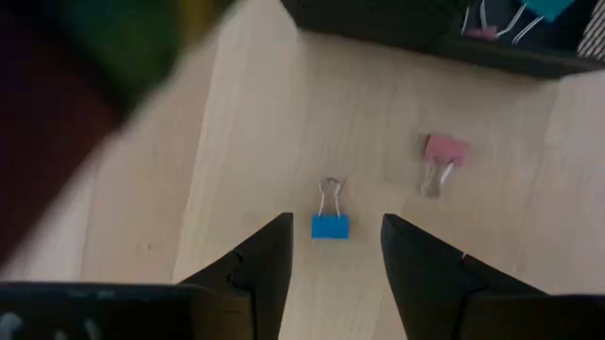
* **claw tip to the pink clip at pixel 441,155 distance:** 5.9 centimetres
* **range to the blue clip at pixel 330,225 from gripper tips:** 2.5 centimetres
